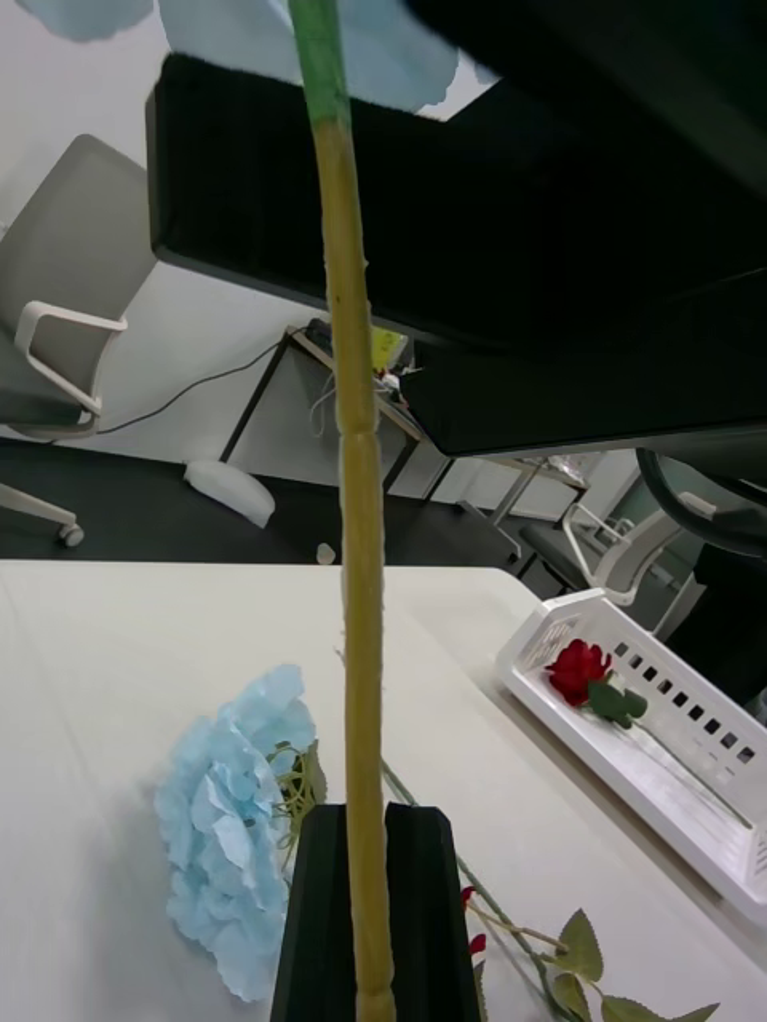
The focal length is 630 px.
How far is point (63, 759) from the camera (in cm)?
38.2
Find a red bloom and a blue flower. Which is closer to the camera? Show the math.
Red bloom: at (574, 673), depth ≈ 80.3 cm
Blue flower: at (224, 842), depth ≈ 30.4 cm
Compare the depths: 30.4 < 80.3
Closer to the camera: blue flower
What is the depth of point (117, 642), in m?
0.49
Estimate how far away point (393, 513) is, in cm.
347.4
